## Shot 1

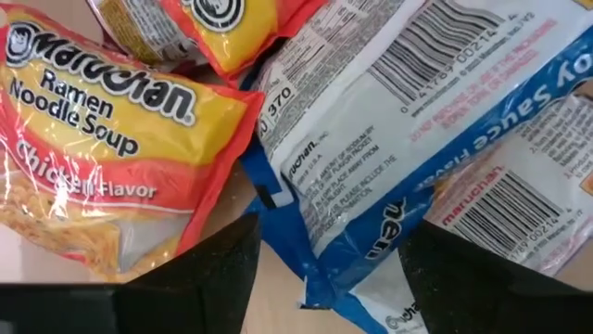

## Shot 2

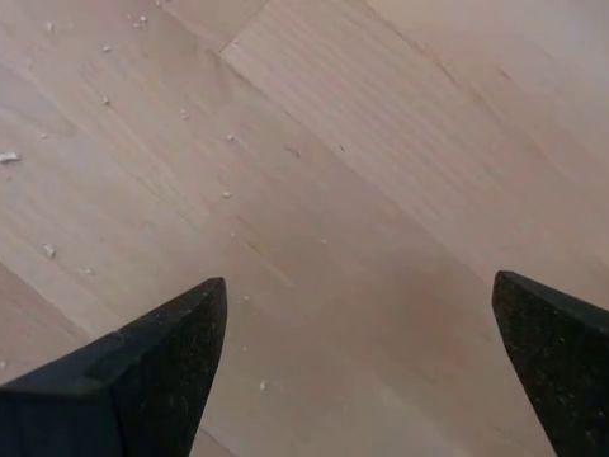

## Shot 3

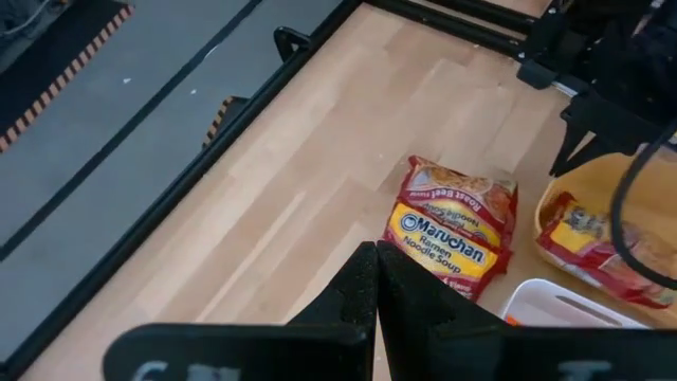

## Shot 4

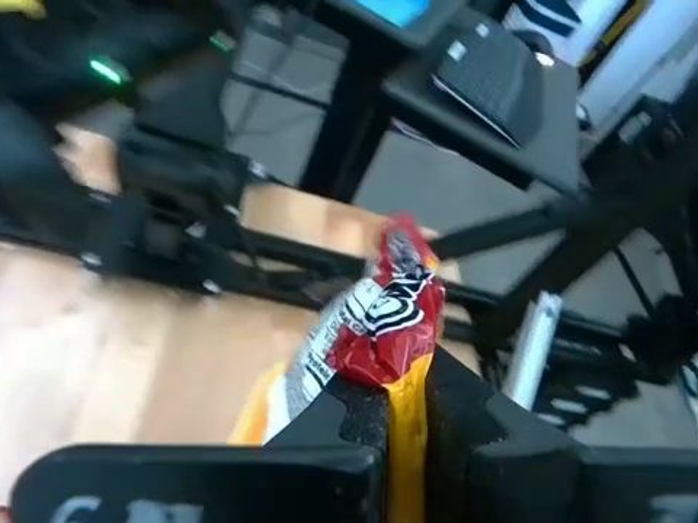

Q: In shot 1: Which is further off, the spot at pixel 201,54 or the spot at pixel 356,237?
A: The spot at pixel 201,54.
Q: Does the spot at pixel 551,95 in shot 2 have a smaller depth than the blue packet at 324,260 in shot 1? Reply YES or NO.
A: NO.
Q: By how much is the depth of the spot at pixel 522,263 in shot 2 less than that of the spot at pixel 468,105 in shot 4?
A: 24.5 inches.
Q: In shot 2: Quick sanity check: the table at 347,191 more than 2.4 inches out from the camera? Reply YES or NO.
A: YES.
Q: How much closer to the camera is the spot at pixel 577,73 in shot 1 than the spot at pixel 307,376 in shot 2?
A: 2.6 inches.
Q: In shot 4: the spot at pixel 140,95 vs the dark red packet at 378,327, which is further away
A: The spot at pixel 140,95.
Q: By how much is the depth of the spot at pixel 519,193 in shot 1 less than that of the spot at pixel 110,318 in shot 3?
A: 14.2 inches.
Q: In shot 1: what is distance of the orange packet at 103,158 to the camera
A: 5.0 inches.
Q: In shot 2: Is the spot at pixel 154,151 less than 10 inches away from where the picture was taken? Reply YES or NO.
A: YES.
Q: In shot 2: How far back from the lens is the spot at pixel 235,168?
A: 5.4 inches.
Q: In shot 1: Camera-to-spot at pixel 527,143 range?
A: 4.7 inches.
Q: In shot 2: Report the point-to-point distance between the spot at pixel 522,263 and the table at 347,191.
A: 2.6 inches.
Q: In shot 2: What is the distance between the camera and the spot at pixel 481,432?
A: 5.3 inches.
